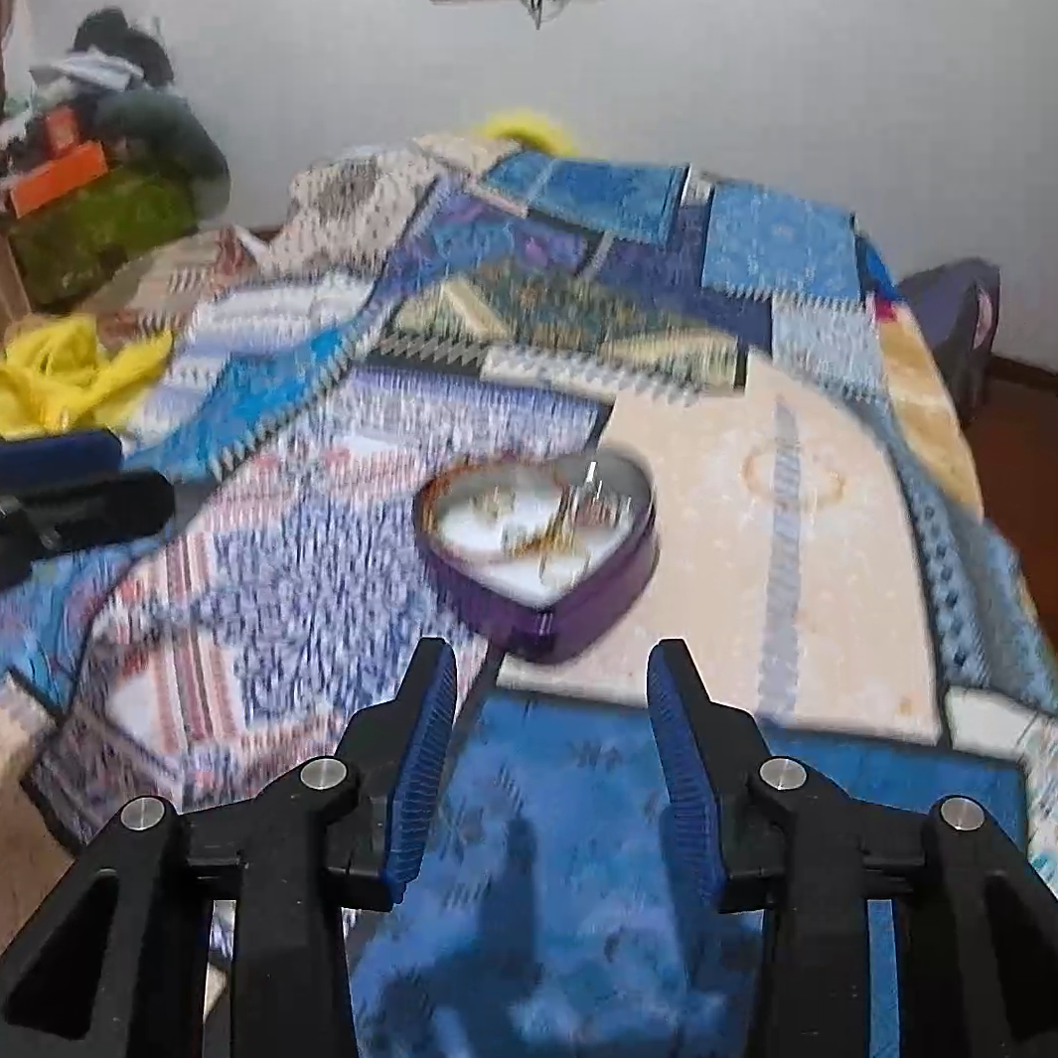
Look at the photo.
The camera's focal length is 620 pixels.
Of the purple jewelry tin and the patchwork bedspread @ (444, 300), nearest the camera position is the purple jewelry tin.
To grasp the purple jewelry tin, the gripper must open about 8.8 centimetres.
